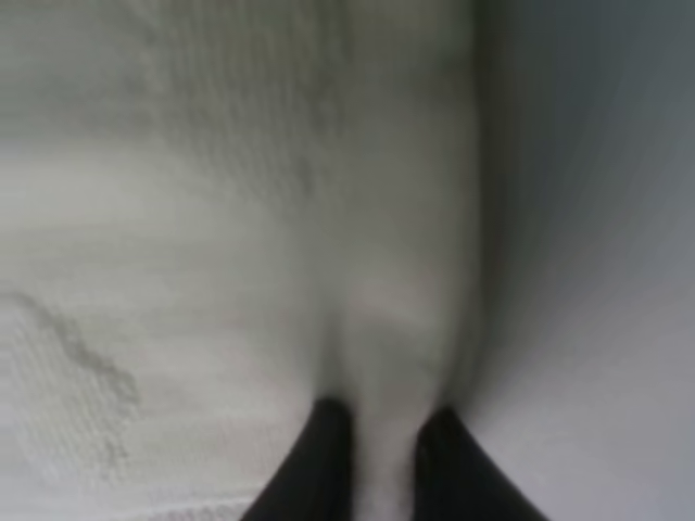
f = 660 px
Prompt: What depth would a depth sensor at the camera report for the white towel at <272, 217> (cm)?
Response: 10.3

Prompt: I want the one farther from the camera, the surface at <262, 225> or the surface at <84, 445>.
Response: surface at <84, 445>

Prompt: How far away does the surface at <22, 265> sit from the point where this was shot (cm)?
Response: 10.9

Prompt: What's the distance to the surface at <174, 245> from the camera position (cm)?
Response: 10.6

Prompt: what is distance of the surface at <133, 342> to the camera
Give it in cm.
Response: 11.4

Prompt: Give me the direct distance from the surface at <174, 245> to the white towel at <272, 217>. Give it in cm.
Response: 1.7

